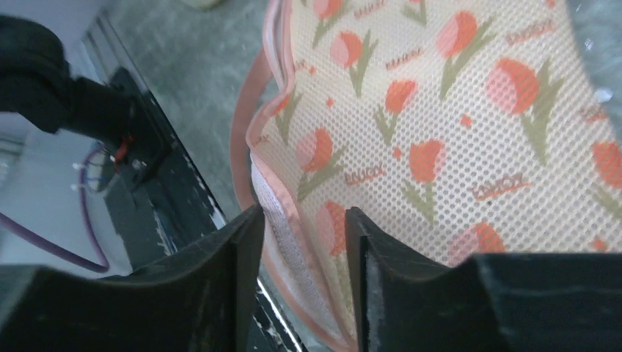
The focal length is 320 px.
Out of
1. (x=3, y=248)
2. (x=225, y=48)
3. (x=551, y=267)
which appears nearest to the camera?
(x=551, y=267)

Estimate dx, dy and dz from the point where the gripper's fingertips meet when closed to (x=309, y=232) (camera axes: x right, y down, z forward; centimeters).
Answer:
(0.1, 1.4, 3.0)

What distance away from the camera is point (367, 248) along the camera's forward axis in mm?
93

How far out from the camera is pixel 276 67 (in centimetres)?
23.0

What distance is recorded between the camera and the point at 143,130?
0.36 m

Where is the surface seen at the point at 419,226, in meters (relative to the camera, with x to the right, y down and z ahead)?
(0.051, 0.025, 0.156)

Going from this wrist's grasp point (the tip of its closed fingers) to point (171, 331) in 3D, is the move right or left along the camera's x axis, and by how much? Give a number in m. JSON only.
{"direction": "left", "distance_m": 0.022}

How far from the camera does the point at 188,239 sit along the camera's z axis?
28.8cm

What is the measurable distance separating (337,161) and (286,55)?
93 millimetres

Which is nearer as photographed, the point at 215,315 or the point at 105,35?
the point at 215,315

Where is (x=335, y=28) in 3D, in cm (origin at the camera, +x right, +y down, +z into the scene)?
(1.3, -9.9, 21.5)

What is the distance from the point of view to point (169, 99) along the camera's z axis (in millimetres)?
370

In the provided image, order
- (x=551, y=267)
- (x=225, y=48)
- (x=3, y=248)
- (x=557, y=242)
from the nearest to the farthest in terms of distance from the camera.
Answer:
1. (x=551, y=267)
2. (x=557, y=242)
3. (x=225, y=48)
4. (x=3, y=248)

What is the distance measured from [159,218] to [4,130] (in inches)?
19.53

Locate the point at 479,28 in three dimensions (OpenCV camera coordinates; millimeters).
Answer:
(86, -77, 166)

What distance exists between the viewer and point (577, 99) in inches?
5.53

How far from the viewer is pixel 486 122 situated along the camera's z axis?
151 mm

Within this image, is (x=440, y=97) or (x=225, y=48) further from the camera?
(x=225, y=48)

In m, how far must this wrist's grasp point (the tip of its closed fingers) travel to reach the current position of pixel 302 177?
0.04

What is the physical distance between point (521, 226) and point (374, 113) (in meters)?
0.09

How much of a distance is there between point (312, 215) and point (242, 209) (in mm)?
101

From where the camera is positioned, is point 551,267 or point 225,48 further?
point 225,48

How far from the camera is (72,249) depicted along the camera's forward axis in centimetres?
38.7

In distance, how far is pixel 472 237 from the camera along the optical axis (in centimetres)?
14.4

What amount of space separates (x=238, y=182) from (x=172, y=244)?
3.70 inches

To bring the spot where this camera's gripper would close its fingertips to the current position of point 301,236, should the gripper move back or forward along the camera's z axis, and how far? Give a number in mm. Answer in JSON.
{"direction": "forward", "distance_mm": 27}

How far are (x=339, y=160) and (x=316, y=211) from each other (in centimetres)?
3.2
